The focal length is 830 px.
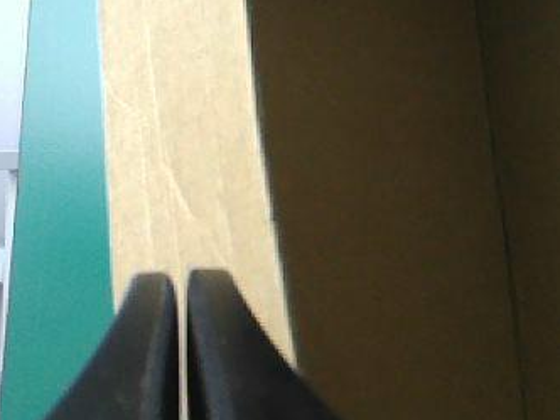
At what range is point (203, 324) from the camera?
0.100m

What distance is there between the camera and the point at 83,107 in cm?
60.0

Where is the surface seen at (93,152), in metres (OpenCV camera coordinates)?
(-0.134, -0.040, 0.591)

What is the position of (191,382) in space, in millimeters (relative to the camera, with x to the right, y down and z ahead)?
(-11, 21, 105)

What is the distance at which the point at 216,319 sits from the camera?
0.331 feet

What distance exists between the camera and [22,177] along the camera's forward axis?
0.672 meters

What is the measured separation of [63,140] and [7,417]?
0.241 metres

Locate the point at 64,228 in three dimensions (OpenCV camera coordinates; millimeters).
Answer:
(-161, 15, 620)

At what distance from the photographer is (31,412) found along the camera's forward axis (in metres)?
0.659

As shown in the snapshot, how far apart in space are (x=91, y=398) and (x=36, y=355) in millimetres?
603

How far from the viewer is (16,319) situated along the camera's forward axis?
679mm

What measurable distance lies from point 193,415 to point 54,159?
0.555 meters

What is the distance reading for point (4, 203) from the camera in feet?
7.816

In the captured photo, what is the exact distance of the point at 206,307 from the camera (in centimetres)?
10.4

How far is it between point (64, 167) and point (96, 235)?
0.220 ft

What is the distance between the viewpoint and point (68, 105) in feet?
2.023
